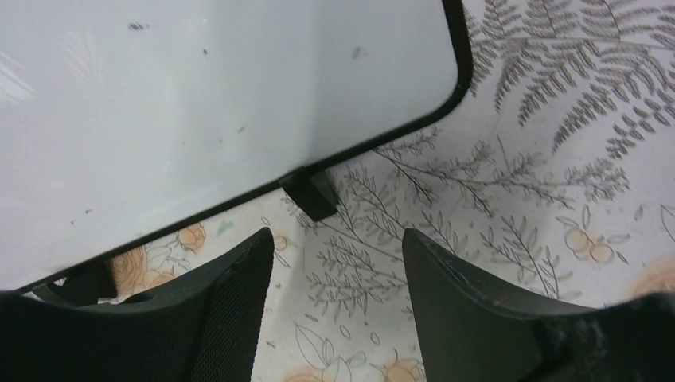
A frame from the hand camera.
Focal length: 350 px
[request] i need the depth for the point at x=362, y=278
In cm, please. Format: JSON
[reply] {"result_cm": 17.2}
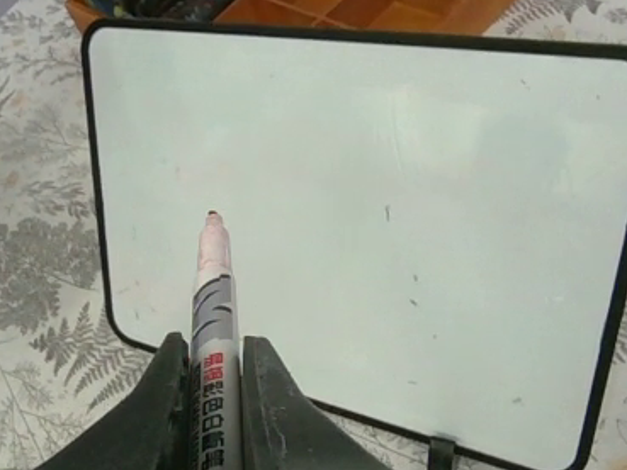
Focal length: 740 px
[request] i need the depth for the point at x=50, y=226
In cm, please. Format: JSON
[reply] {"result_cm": 58.7}
